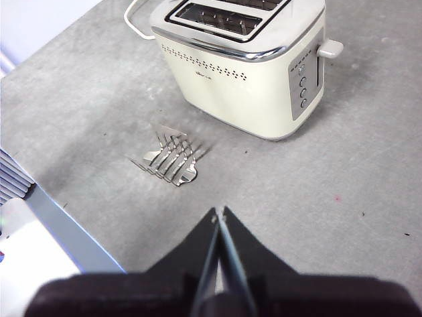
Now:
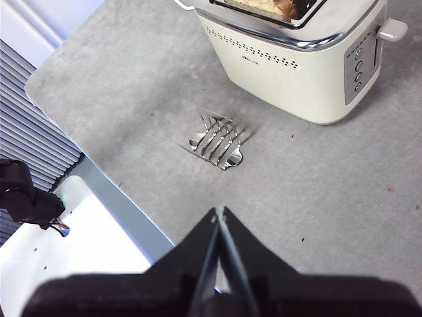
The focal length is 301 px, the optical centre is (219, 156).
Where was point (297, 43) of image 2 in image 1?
[245, 55]
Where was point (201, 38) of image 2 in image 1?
[159, 64]
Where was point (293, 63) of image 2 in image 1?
[242, 75]
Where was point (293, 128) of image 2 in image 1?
[246, 144]
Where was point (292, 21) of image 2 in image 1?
[241, 36]
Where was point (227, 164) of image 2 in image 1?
[181, 180]
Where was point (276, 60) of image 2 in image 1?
[227, 73]
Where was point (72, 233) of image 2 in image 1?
[7, 259]
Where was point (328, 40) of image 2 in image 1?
[273, 52]
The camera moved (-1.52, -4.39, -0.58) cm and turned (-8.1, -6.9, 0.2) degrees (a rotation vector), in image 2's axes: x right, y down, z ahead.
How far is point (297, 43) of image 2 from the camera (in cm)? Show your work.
Match in image 1: (245, 55)
Lens distortion: small
Corrected for the turn = (245, 55) rotated by (8.1, 6.9, -0.2) degrees = (284, 2)
Shift in y = 2 − 43 = -41 px
Pixels from centre = 2 − 156 = -154 px
Depth = (focal length × move down − pixels from centre × move ahead) ÷ shift = (301 × (-4.39) − (-154) × (-0.58)) ÷ (-41) = (-1321.39 − 89.32) ÷ (-41) = -1410.71 ÷ (-41) = 34.4 cm
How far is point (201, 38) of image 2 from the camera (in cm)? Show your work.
Match in image 1: (159, 64)
Lens distortion: small
Corrected for the turn = (159, 64) rotated by (8.1, 6.9, -0.2) degrees = (193, 17)
Shift in y = 17 − 38 = -21 px
Pixels from centre = 17 − 156 = -139 px
Depth = (focal length × move down − pixels from centre × move ahead) ÷ shift = (301 × (-4.39) − (-139) × (-0.58)) ÷ (-21) = (-1321.39 − 80.62) ÷ (-21) = -1402.01 ÷ (-21) = 66.8 cm
